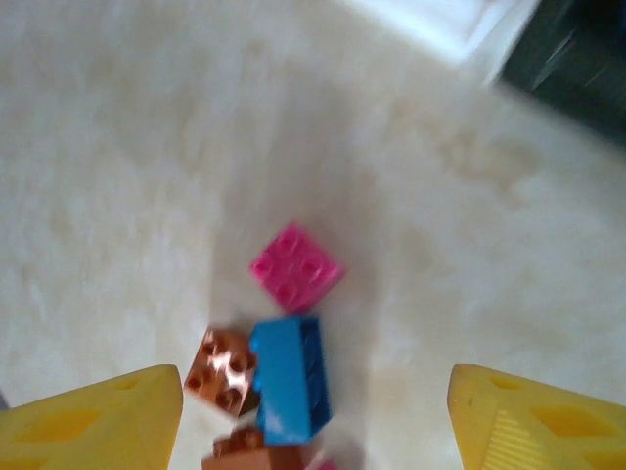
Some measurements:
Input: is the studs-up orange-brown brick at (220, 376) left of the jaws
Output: Yes.
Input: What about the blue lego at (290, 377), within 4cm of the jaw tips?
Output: No.
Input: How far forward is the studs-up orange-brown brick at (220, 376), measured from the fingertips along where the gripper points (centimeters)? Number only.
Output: 6.0
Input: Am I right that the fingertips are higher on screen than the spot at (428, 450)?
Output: Yes.
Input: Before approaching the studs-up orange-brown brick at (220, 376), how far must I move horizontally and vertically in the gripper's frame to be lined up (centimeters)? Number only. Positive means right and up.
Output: [-4.2, -5.8]
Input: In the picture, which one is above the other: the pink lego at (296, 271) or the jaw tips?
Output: The pink lego at (296, 271).
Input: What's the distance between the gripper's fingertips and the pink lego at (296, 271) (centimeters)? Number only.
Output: 8.1
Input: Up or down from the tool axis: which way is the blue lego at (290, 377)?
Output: down
